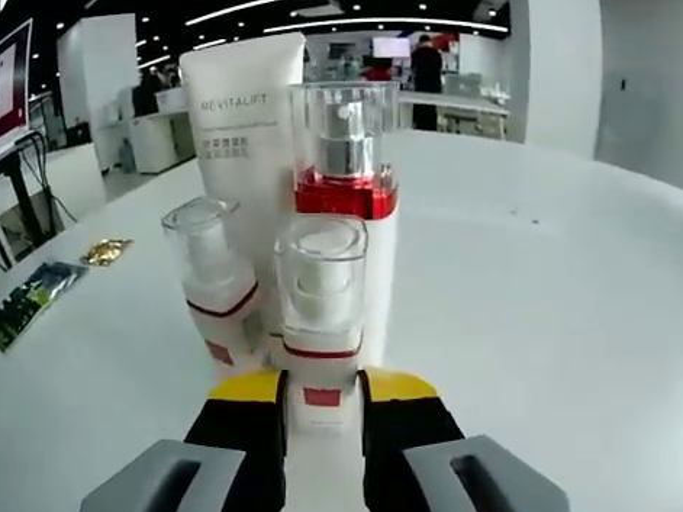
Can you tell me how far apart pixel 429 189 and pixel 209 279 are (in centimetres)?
41.2

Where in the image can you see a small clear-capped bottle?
(321, 314)

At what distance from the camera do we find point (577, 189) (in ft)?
1.60

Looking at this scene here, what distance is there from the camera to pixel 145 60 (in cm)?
356.2

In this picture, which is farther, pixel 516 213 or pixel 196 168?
pixel 196 168

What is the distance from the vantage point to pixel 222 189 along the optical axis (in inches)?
4.83

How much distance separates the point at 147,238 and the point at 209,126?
304 mm

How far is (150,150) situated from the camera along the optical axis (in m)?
2.89

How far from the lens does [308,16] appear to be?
164.74 inches

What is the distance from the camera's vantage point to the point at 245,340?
13.3cm

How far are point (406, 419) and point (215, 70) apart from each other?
0.15 m

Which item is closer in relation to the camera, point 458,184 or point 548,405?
point 548,405

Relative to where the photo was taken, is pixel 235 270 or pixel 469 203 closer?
pixel 235 270

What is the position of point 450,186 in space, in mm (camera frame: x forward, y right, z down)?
(474, 180, -112)

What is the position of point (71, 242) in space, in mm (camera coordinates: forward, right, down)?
(335, -412, -12)

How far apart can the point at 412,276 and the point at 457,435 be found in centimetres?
21.4

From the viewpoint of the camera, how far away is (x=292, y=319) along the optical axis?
96 millimetres

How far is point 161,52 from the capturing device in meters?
3.67
